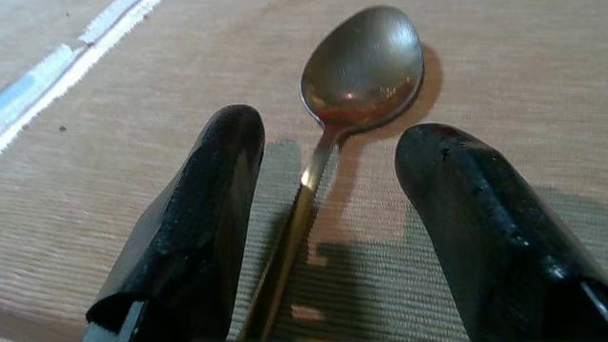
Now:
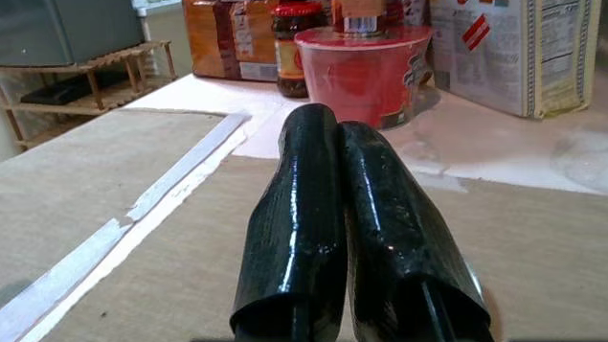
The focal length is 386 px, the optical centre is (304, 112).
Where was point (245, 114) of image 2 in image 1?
out of view
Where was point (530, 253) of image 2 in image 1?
[569, 5]
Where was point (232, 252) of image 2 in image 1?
[207, 53]
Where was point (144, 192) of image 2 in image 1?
[96, 16]
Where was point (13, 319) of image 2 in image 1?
out of view
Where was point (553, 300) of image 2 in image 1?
[602, 42]
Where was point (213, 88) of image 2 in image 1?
out of view
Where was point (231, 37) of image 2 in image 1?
out of view
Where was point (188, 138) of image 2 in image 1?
out of view
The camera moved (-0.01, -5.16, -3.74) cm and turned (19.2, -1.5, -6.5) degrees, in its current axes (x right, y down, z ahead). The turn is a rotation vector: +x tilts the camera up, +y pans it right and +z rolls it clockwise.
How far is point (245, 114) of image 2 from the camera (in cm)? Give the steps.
Match in image 1: out of view, so can't triangulate
Estimated depth ≈ 43.5 cm
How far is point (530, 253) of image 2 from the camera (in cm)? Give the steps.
Match in image 1: (569, 5)
Lens distortion: small
Without the rotation = (569, 5) rotated by (-19.2, 1.5, 6.5) degrees = (581, 167)
Disparity in y = 167 - 253 = -86 px
Pixels from centre = 167 - 112 = 55 px
Depth = (focal length × move down - pixels from centre × move ahead) / disparity = (386 × (-5.16) - 55 × (-3.74)) / (-86) = (-1991.76 - (-205.7)) / (-86) = -1786.06 / (-86) = 20.8 cm
